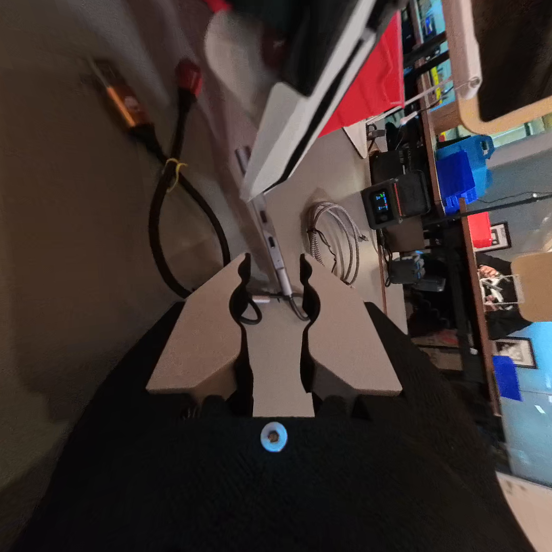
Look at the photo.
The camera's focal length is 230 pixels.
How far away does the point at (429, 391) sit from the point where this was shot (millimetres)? About 62 millimetres from the camera.
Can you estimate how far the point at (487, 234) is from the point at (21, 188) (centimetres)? It comes to 205.3 centimetres.
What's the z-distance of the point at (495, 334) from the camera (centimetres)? Roughly 174.7 centimetres from the viewpoint.
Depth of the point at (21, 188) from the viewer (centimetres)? 9.0 centimetres from the camera.
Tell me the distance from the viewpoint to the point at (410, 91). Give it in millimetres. About 1727 millimetres.
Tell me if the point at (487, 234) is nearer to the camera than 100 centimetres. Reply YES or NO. NO.
